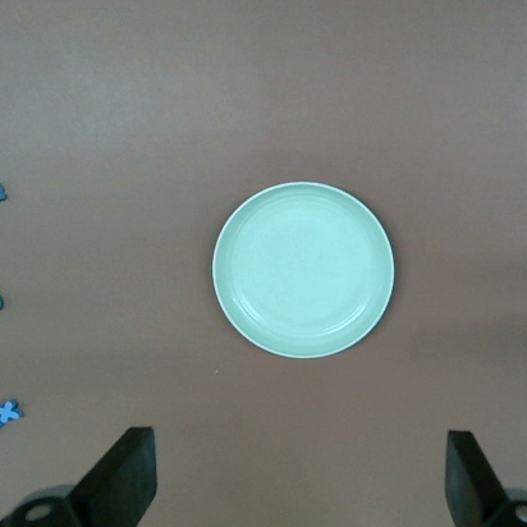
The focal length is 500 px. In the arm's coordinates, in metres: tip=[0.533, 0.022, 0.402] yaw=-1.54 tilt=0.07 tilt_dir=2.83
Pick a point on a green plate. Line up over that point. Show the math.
Green plate: pixel (302, 259)
Where the gripper would land: (332, 251)
Offset right in the picture ≈ -0.034 m
Offset up in the picture ≈ -0.008 m
Picture right, in the arm's axes = (cos(yaw), sin(yaw)) = (cos(-1.54), sin(-1.54)) = (0.031, -1.000)
Picture up, in the arm's axes = (-sin(yaw), cos(yaw)) = (1.000, 0.031)
Move = offset right * picture right + offset up * picture up = -0.034 * (0.031, -1.000) + (-0.008) * (1.000, 0.031) = (-0.009, 0.034) m
Goal = tip + move = (0.533, 0.022) + (-0.009, 0.034) = (0.524, 0.056) m
Distance to move = sqrt((-0.009)^2 + 0.034^2) = 0.035 m
Lined up before the move (within 0.02 m)? 0.035 >= 0.02, so no
